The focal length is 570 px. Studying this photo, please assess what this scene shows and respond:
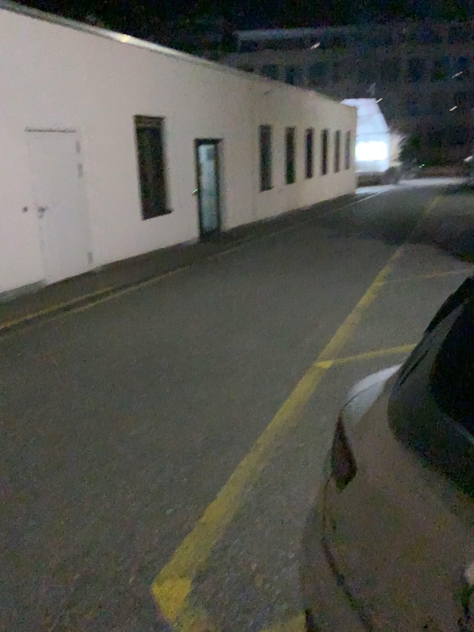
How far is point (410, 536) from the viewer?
0.96 meters

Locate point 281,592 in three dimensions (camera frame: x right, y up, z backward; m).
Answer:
(0.17, -1.03, -2.13)

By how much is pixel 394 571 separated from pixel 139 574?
1550 mm

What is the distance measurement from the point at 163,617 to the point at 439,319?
1.47m

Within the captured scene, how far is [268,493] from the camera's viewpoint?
2.82 m

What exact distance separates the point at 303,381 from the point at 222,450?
1.25 meters

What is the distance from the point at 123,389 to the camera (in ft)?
14.1

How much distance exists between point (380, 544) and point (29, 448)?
108 inches

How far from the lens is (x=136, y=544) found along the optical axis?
2.44 metres

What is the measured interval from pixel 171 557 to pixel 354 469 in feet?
4.73

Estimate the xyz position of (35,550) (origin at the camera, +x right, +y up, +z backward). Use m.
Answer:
(-0.86, -1.00, -2.43)

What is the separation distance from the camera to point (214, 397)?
161 inches

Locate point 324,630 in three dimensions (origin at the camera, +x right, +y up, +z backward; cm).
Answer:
(18, -64, -117)

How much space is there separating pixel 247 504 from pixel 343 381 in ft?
5.73

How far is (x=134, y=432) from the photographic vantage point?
3.53 meters

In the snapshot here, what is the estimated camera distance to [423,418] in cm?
114

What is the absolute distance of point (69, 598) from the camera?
215cm

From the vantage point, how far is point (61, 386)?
172 inches
